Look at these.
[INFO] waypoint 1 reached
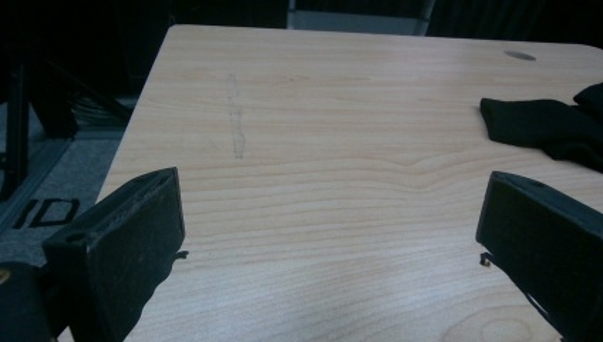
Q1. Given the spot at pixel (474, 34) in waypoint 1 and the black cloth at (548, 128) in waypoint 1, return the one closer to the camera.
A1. the black cloth at (548, 128) in waypoint 1

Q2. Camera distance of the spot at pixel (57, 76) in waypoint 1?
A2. 109.3 cm

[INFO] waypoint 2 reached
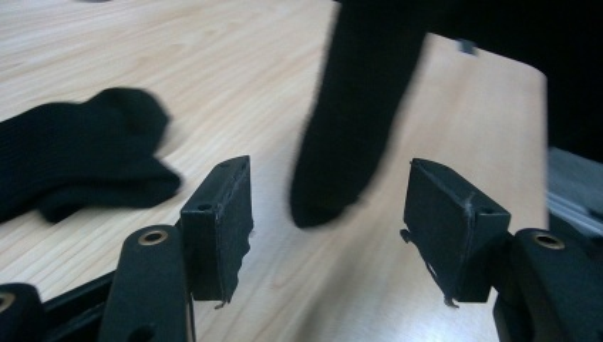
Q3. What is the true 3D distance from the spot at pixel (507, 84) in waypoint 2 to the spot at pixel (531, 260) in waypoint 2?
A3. 37.1 cm

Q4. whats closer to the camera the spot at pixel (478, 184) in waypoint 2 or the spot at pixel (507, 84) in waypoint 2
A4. the spot at pixel (478, 184) in waypoint 2

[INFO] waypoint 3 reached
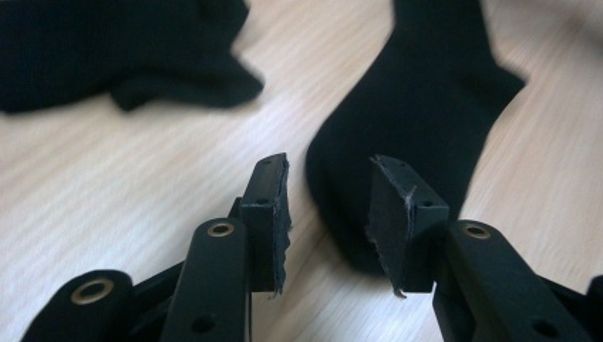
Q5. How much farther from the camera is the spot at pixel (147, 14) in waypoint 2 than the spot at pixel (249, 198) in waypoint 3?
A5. 28.3 cm

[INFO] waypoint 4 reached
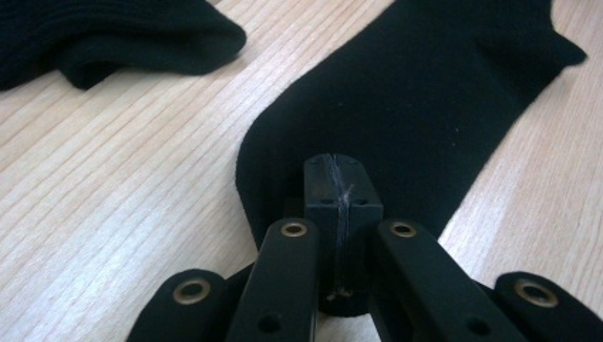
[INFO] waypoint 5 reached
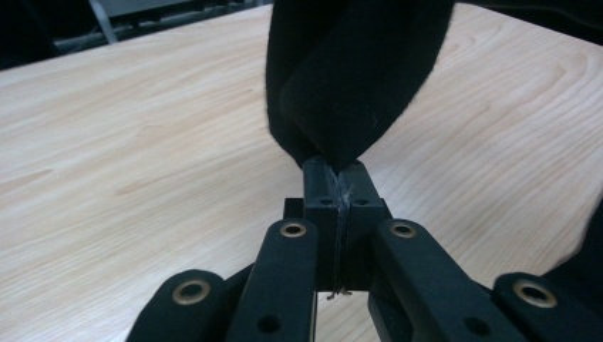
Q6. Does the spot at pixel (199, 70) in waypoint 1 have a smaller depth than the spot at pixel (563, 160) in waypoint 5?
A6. no

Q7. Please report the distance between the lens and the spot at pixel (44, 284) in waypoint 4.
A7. 9.4 cm

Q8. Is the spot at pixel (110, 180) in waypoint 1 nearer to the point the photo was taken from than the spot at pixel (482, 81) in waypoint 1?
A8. yes

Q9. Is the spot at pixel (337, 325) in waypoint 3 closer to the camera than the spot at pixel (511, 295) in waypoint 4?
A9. no

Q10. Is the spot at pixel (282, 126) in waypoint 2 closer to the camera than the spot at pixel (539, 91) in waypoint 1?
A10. yes

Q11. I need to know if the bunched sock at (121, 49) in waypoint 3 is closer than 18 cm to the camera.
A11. yes

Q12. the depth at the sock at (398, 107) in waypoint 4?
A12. 12.3 cm

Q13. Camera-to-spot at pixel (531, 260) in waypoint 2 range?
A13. 6.0 cm

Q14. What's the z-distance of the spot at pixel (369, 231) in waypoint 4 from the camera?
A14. 7.7 cm

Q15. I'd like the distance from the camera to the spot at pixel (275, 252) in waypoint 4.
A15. 6.3 cm

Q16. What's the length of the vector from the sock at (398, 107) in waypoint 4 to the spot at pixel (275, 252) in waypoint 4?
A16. 8.6 cm

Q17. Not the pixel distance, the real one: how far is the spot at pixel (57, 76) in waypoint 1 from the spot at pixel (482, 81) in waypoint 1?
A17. 132.6 cm

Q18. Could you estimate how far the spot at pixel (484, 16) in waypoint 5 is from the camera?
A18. 43.6 cm

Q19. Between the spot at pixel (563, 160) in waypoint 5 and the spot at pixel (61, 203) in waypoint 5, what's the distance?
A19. 37.0 cm

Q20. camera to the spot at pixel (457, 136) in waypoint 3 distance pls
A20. 17.3 cm

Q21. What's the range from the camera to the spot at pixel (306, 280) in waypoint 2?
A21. 15.6 cm

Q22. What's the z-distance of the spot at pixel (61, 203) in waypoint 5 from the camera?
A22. 21.0 cm

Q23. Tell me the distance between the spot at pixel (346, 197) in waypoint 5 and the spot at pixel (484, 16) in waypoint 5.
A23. 48.6 cm

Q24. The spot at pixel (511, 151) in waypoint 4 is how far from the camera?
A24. 13.0 cm

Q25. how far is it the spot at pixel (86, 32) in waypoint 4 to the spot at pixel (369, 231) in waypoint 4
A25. 11.9 cm

